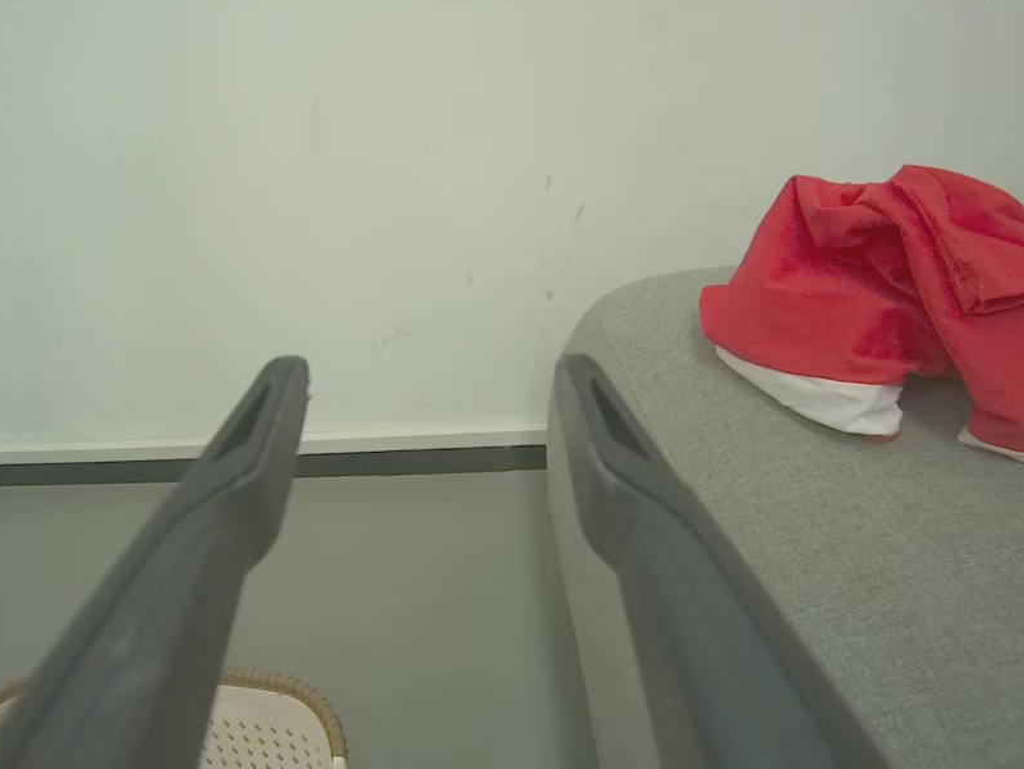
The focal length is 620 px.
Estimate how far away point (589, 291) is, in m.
0.702
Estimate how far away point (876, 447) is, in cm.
31.3
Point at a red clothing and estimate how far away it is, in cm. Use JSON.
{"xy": [904, 278], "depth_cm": 32.7}
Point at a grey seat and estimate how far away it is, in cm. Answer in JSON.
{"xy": [1023, 604], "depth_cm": 23.0}
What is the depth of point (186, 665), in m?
0.069
